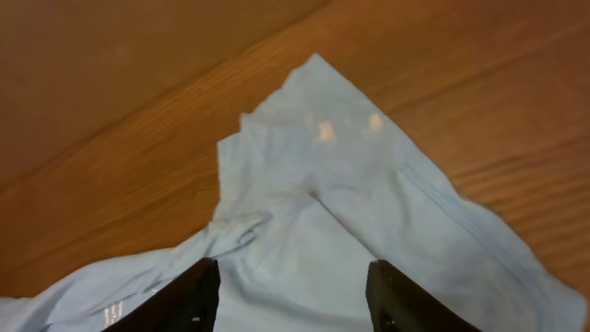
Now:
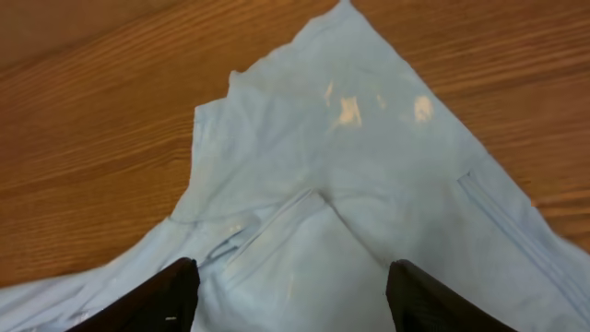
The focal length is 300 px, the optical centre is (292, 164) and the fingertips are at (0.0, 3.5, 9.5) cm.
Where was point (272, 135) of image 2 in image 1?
[274, 154]
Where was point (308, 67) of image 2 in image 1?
[295, 104]
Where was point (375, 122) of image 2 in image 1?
[343, 136]
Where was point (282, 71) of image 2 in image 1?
[277, 109]
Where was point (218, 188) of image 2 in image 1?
[240, 196]
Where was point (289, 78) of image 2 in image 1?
[283, 113]
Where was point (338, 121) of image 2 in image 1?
[318, 139]
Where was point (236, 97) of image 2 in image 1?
[247, 131]
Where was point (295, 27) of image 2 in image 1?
[283, 77]
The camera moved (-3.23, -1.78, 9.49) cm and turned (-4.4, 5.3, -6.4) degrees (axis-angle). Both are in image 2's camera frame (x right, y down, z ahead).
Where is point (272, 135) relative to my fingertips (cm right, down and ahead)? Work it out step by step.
In image 1: (274, 154)
Lens distortion: small
Corrected for the turn = (274, 154) rotated by (4.4, -5.3, 6.4) degrees = (248, 127)
Parallax in x = 248 − 272 = -24 px
Pixels from centre = 248 − 292 = -44 px
Depth = (focal length × move right − pixels from centre × move ahead) ÷ parallax = (300 × (-3.23) − (-44) × 9.49) ÷ (-24) = (-969 − (-417.56)) ÷ (-24) = -551.44 ÷ (-24) = 23.0 cm
Right of the camera = (x − centre x) × depth ÷ focal length = (272 − 292) × 23.0 ÷ 300 = -1.5 cm
Down from the camera = (y − centre y) × depth ÷ focal length = (135 − 164) × 23.0 ÷ 300 = -2.2 cm
From the fingertips = (right, down, depth) − fingertips = (-1.5, -2.2, 23.0) − (0.0, 3.5, 9.5) = (-1.5, -5.7, 13.5) cm
If I closed now, would that point be between the fingertips? no
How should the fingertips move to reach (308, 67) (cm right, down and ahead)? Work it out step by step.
In image 1: (295, 104)
Lens distortion: small
Corrected for the turn = (295, 104) rotated by (4.4, -5.3, 6.4) degrees = (275, 79)
Parallax in x = 275 − 308 = -33 px
Pixels from centre = 275 − 292 = -17 px
Depth = (focal length × move right − pixels from centre × move ahead) ÷ parallax = (300 × (-3.23) − (-17) × 9.49) ÷ (-33) = (-969 − (-161.33)) ÷ (-33) = -807.67 ÷ (-33) = 24.5 cm
Right of the camera = (x − centre x) × depth ÷ focal length = (308 − 292) × 24.5 ÷ 300 = 1.3 cm
Down from the camera = (y − centre y) × depth ÷ focal length = (67 − 164) × 24.5 ÷ 300 = -7.9 cm
From the fingertips = (right, down, depth) − fingertips = (1.3, -7.9, 24.5) − (0.0, 3.5, 9.5) = (1.3, -11.4, 15.0) cm
If I closed now, would that point be between the fingertips? no
